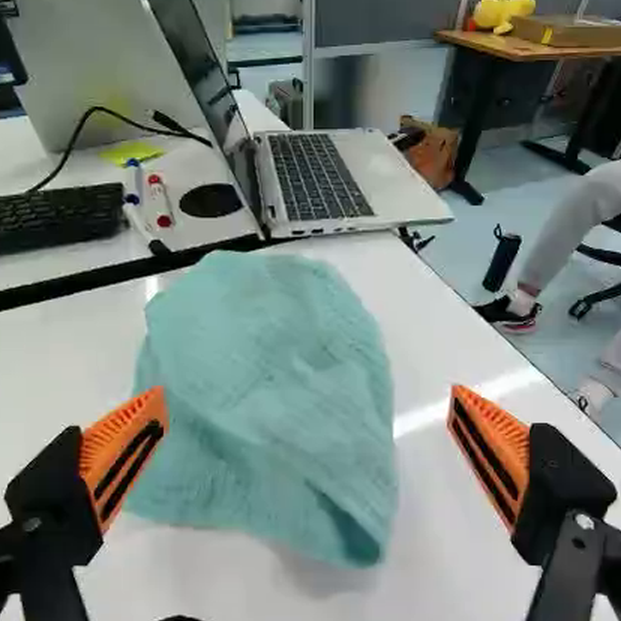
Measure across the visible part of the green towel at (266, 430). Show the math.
Actual span: about 20.5 cm
Edges: (261, 536), (275, 255)
Span in pixels = sqrt((275 - 261)^2 + (536 - 255)^2) = 281 px
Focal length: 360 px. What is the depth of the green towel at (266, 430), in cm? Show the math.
Depth = focal length * actual span / span in pixels = 360 * 20.5 / 281 = 26.3 cm
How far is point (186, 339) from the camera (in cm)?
27.1
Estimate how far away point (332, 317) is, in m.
0.265
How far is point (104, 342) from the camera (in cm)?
31.3
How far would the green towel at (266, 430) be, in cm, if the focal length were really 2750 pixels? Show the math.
Depth = focal length * actual span / span in pixels = 2750 * 20.5 / 281 = 200.6 cm
